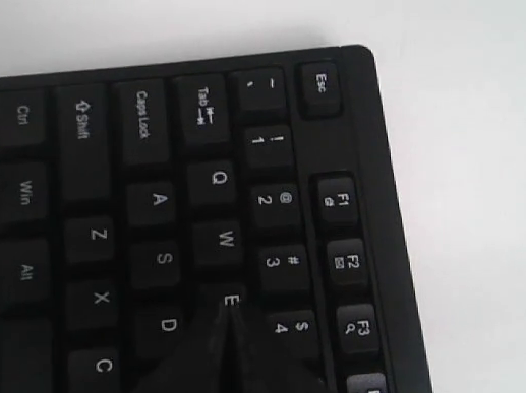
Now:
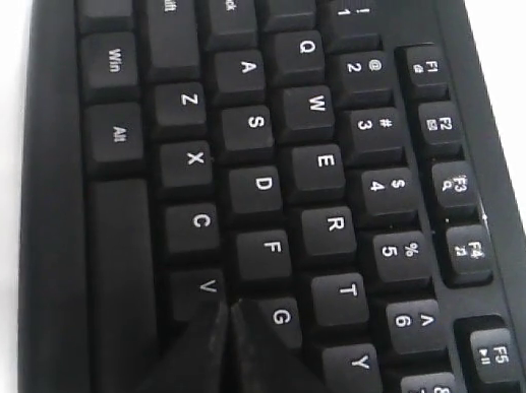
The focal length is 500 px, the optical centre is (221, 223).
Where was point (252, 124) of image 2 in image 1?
[161, 261]
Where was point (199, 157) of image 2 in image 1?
[105, 297]
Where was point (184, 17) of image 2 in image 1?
[97, 147]
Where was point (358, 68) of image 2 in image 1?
[269, 201]
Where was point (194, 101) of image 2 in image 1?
[104, 235]
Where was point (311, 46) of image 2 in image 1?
[223, 176]
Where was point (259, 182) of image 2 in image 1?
[164, 323]
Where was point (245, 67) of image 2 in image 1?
[156, 199]
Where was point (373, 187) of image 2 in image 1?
[277, 328]
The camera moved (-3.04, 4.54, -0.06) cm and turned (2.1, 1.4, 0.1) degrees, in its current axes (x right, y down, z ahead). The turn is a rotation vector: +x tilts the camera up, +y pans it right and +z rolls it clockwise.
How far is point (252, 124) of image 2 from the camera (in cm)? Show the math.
Same point in image 1: (161, 261)
Lens distortion: small
Without the rotation = (161, 261) rotated by (-2.1, -1.4, -0.1) degrees = (148, 280)
Parallax in y = 280 - 124 = 156 px
Pixels from centre = 280 - 223 = 57 px
Depth = (focal length * move down - pixels from centre * move ahead) / parallax = (500 * 4.54 - 57 * (-0.06)) / 156 = (2270 - (-3.42)) / 156 = 2273.42 / 156 = 14.6 cm
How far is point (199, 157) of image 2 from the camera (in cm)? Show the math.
Same point in image 1: (105, 297)
Lens distortion: small
Without the rotation = (105, 297) rotated by (-2.1, -1.4, -0.1) degrees = (91, 317)
Parallax in y = 317 - 157 = 160 px
Pixels from centre = 317 - 223 = 94 px
Depth = (focal length * move down - pixels from centre * move ahead) / parallax = (500 * 4.54 - 94 * (-0.06)) / 160 = (2270 - (-5.64)) / 160 = 2275.64 / 160 = 14.2 cm
